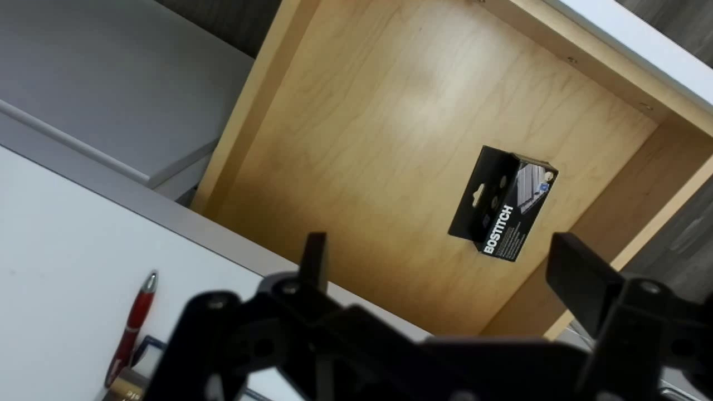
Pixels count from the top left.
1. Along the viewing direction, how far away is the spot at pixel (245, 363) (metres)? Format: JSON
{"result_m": 0.112}
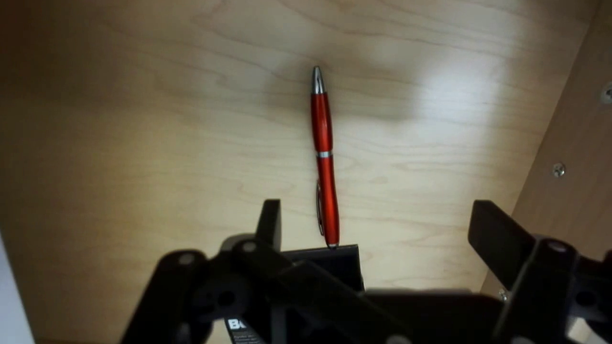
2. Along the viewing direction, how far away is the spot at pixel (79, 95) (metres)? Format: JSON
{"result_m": 0.231}
